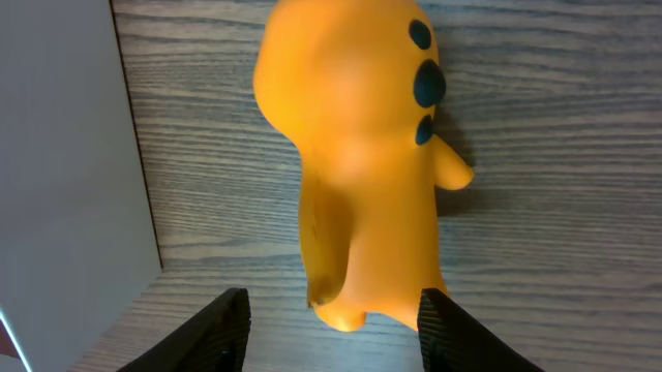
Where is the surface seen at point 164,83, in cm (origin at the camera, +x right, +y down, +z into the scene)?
(-8.6, -5.4, 17.6)

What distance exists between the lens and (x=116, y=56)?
171 millimetres

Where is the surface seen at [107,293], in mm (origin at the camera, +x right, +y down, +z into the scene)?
(-128, 63, 192)

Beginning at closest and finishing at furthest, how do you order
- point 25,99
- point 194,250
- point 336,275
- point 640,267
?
point 336,275 → point 25,99 → point 640,267 → point 194,250

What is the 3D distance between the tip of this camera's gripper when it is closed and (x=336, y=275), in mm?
14

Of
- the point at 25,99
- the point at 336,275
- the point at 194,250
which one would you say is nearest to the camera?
the point at 336,275

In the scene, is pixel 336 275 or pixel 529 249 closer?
pixel 336 275

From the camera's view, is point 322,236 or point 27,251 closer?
point 322,236

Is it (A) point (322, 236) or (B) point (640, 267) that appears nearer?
(A) point (322, 236)

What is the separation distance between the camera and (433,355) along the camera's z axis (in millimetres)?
82

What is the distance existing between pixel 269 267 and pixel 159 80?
0.13 metres

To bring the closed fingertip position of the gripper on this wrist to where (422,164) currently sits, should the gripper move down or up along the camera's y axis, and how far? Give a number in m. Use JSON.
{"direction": "up", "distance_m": 0.042}

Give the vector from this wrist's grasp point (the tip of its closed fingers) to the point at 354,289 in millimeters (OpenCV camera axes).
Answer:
(10, 6, 34)

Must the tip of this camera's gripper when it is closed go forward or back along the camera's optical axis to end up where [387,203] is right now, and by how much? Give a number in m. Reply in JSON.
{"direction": "forward", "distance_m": 0.021}

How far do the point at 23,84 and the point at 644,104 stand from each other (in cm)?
24.7

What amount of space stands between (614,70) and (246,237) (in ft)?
0.65

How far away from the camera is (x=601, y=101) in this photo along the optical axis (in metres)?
0.14

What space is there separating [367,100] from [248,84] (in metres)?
0.09

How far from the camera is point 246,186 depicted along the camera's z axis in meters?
0.19

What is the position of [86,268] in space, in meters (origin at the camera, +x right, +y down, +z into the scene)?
(-0.127, 0.044, 0.174)

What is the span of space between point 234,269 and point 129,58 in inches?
5.49

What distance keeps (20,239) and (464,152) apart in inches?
7.78

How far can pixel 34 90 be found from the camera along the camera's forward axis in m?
0.13

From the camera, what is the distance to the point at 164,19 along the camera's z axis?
0.531 ft

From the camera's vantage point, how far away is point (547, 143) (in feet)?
0.49

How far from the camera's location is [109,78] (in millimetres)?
168

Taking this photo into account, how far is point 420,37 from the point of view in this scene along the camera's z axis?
0.09 meters
